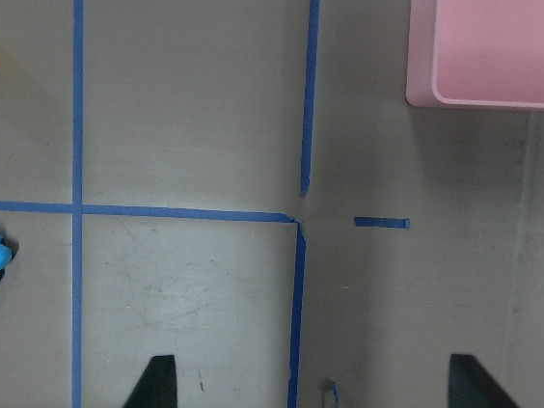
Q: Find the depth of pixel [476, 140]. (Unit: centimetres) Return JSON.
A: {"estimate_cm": 47.3}
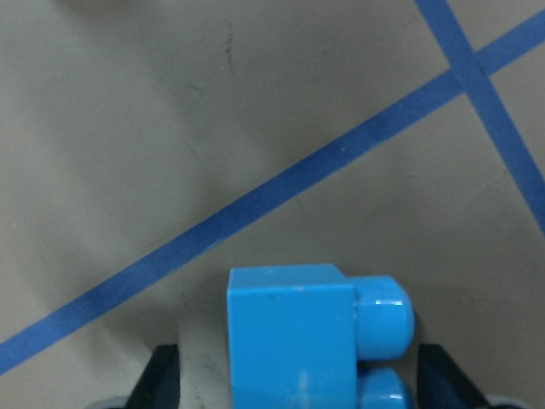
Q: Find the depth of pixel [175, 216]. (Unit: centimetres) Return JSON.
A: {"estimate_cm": 15.1}
